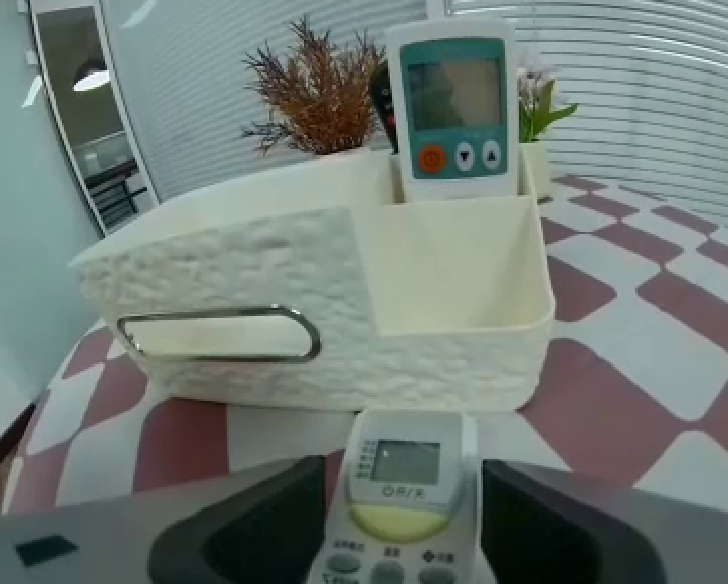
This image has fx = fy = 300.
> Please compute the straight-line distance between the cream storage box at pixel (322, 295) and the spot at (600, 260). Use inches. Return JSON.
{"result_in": 9.6}
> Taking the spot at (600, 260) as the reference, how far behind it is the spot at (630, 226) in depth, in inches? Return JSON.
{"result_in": 1.6}
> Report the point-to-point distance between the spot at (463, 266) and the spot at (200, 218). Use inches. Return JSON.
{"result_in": 7.9}
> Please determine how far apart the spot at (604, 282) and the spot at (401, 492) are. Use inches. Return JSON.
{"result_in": 8.4}
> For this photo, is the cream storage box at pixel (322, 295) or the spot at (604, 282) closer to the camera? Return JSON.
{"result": "cream storage box at pixel (322, 295)"}
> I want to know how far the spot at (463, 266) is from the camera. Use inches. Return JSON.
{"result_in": 5.9}
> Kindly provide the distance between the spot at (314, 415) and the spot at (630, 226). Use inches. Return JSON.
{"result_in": 14.1}
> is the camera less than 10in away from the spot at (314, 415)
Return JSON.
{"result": true}
